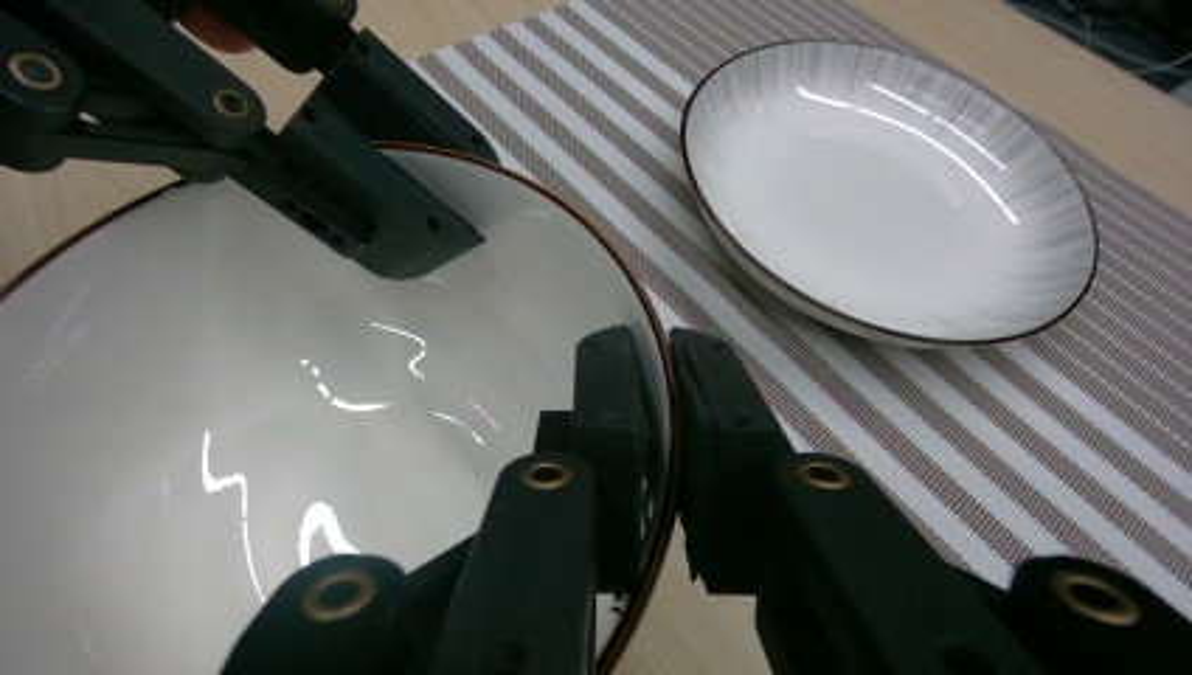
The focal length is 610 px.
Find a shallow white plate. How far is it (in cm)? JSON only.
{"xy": [892, 201], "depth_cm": 29.0}
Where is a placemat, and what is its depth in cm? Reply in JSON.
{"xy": [1019, 440], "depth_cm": 23.7}
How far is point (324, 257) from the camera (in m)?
0.122
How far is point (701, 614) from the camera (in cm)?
19.3
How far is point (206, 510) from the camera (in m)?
0.129
